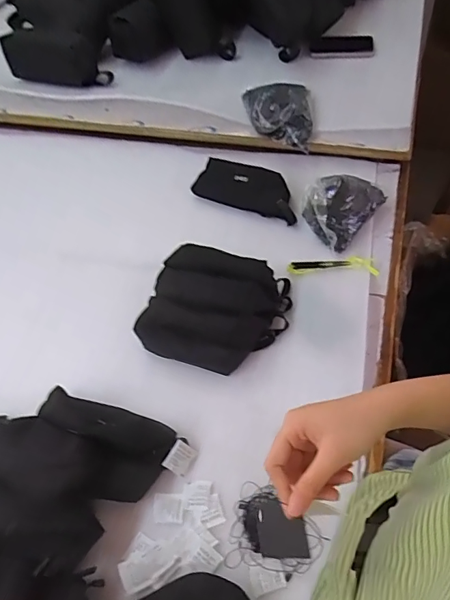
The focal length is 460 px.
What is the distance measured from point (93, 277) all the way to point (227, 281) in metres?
0.29

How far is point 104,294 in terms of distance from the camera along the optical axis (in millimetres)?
872

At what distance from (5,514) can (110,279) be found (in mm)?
441

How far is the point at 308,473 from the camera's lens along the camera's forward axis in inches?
13.58

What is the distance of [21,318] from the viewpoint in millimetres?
882

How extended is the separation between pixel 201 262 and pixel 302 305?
0.18 meters

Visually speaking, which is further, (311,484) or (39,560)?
(39,560)

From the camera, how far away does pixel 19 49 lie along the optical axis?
115.6 centimetres

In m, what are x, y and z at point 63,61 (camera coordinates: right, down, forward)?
(-0.328, -0.491, 1.106)

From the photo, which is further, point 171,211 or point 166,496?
point 171,211

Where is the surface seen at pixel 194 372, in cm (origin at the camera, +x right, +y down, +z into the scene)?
(-4.4, 11.9, 72.7)

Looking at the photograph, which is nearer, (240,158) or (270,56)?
(240,158)

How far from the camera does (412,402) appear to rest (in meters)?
0.35

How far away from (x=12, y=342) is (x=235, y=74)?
74.0 centimetres

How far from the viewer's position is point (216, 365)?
71.3cm

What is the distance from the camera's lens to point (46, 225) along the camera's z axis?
97.0 cm

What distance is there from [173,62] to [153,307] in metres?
0.68

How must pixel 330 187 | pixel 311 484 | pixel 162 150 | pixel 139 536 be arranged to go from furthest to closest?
1. pixel 162 150
2. pixel 330 187
3. pixel 139 536
4. pixel 311 484

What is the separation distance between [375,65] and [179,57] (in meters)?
0.46

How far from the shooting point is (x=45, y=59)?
3.697 feet

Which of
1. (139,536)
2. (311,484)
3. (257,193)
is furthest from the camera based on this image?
(257,193)

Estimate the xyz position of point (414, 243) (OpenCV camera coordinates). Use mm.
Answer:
(454, -131, 1061)

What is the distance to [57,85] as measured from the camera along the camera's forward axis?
112.7cm
